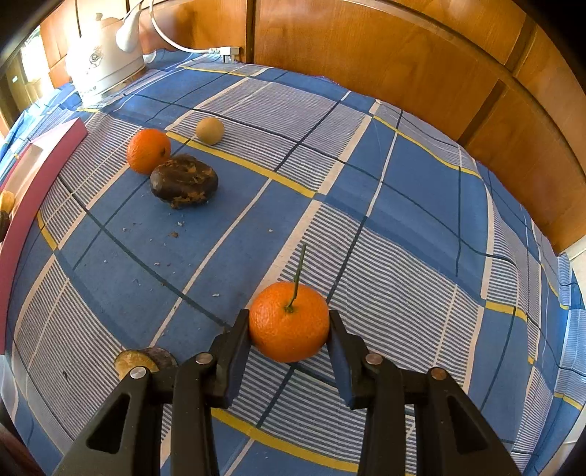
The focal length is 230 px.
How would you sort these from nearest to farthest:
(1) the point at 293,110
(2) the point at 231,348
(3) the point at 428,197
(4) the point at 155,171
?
(2) the point at 231,348
(4) the point at 155,171
(3) the point at 428,197
(1) the point at 293,110

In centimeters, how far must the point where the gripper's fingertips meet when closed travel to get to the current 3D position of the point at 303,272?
2.9

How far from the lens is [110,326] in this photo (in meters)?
0.11

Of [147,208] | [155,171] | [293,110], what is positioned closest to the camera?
[155,171]

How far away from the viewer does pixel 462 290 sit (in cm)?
14.4

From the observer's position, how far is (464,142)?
240 mm

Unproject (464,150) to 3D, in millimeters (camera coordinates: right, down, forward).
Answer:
(256, -153, 225)

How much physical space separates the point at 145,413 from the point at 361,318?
12.3 cm

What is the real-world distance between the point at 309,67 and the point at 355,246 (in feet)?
1.04

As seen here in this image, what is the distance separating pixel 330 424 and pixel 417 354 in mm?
73

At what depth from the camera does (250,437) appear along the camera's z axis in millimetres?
93

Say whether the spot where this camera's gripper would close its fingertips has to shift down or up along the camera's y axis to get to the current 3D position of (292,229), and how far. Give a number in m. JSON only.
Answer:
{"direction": "up", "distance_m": 0.054}

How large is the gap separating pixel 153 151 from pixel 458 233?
271 mm

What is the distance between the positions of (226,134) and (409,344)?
0.23m

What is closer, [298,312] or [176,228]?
[298,312]

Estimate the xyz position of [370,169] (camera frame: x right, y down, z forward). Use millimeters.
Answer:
(73, -77, 181)

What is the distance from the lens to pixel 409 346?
12.5 cm

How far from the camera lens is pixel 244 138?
181mm

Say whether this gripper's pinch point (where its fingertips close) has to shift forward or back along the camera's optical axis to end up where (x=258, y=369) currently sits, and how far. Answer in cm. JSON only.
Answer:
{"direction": "back", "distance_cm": 1.8}

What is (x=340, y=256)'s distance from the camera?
0.475 feet

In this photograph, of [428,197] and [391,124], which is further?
[391,124]

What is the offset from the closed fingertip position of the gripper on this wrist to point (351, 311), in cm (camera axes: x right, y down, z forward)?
(3.7, -0.2, 0.2)

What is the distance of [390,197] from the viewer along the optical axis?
6.69 inches

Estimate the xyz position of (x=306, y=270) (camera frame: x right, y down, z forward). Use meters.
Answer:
(0.011, 0.009, 0.139)

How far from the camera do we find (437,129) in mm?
251

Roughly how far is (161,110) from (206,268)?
0.711 feet
